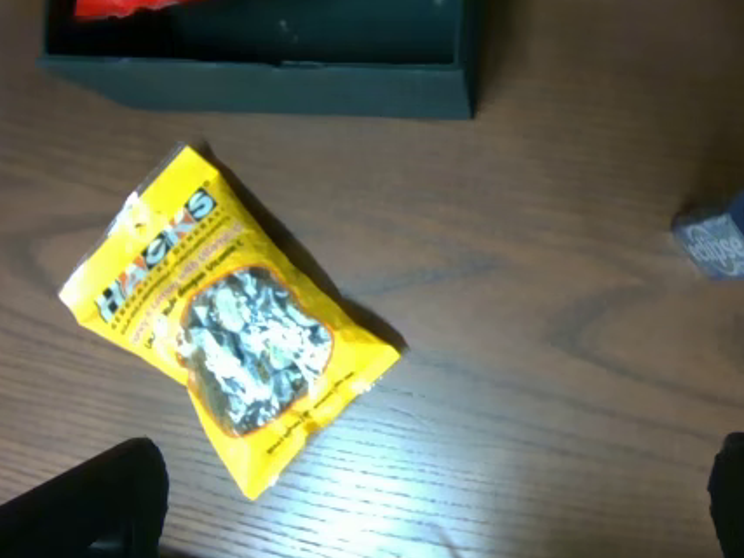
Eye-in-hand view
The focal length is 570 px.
Horizontal side of the yellow crinkled foil snack packet where the fingertips appear: right
The vertical direction in the picture that takes the yellow crinkled foil snack packet to the box at x=340, y=37 is up.
Horizontal move in the image needed to bring the box at x=340, y=37 to the yellow crinkled foil snack packet: left.
